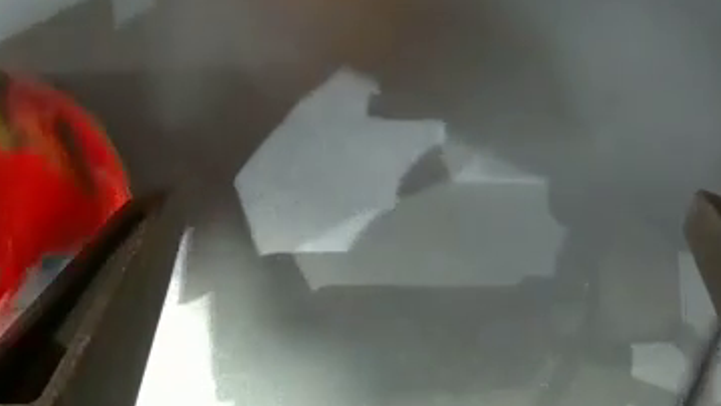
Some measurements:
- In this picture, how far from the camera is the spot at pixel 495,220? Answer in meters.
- Around 0.155 m.
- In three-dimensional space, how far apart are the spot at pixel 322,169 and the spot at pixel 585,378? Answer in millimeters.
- Around 79 mm.
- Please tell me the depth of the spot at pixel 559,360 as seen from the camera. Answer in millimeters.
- Around 150 mm.
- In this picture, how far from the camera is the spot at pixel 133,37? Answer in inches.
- Around 6.3 in.
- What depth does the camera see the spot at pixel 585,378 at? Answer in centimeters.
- Around 15.0 cm.
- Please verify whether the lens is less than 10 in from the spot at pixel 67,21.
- Yes.
